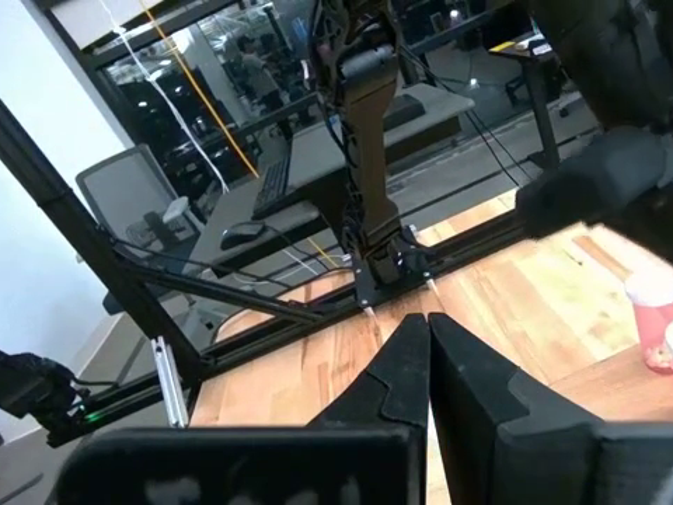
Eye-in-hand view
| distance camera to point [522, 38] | 2532 mm. |
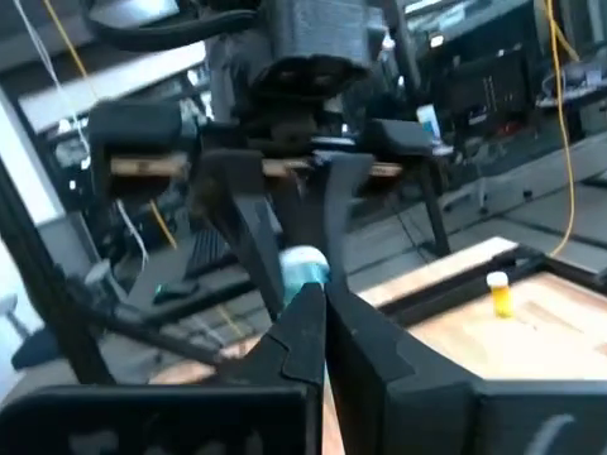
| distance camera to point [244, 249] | 195 mm. |
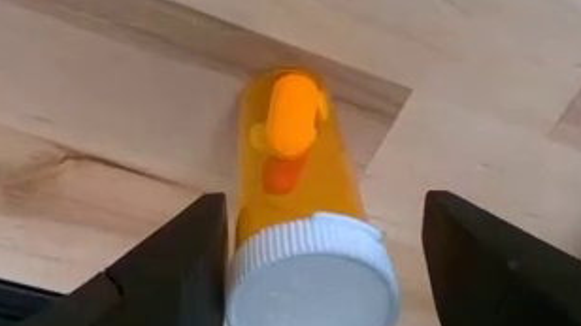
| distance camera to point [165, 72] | 138 mm. |
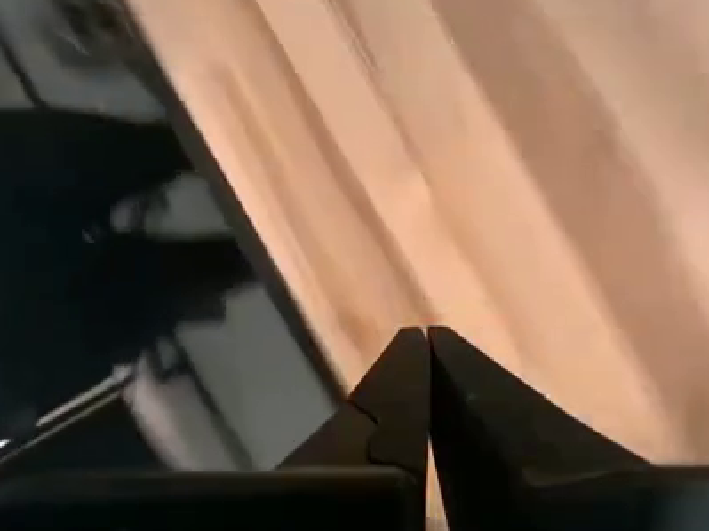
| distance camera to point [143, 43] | 396 mm. |
